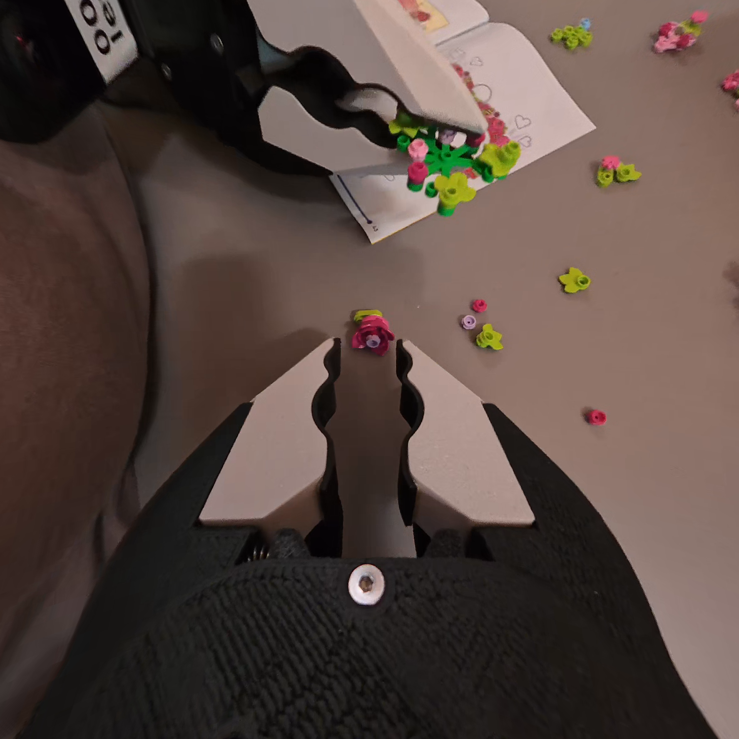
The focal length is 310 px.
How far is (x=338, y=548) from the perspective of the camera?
14.7 centimetres

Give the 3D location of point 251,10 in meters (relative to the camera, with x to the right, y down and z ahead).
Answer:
(-0.047, -0.144, 0.124)

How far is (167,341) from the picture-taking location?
0.592ft

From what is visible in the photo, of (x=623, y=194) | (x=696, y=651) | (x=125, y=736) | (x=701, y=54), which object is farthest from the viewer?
(x=701, y=54)

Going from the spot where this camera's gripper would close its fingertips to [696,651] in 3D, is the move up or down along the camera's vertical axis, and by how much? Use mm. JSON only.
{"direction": "down", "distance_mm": 131}

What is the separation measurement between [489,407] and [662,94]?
0.912ft

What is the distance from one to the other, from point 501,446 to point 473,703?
5.1cm

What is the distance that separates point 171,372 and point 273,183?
0.138m

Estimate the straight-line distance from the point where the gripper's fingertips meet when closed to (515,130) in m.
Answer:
0.183

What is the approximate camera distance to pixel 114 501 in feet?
0.510

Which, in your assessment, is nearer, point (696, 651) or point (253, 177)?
point (696, 651)

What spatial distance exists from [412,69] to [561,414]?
16.0cm

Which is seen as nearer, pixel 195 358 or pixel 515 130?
pixel 195 358

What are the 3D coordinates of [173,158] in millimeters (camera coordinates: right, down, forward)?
(-137, -147, 216)

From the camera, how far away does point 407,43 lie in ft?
0.340

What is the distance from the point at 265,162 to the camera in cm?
16.5

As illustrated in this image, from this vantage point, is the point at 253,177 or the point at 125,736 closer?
the point at 125,736

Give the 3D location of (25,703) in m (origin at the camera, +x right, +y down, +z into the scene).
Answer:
(-0.157, 0.153, 0.142)

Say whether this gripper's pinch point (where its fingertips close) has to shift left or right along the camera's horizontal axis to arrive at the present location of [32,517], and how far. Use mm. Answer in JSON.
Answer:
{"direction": "left", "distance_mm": 107}

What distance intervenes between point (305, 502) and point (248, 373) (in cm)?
12.1

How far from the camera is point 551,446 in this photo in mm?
154

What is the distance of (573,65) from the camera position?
0.220m

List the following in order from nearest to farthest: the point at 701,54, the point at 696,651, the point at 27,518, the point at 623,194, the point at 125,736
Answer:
the point at 125,736, the point at 27,518, the point at 696,651, the point at 623,194, the point at 701,54

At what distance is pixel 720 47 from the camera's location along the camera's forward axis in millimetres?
216

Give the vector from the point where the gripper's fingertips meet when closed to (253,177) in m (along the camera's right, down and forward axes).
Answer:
(-0.078, -0.116, 0.056)

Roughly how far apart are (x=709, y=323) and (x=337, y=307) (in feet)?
0.662

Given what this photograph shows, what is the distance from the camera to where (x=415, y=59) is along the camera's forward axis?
105 mm
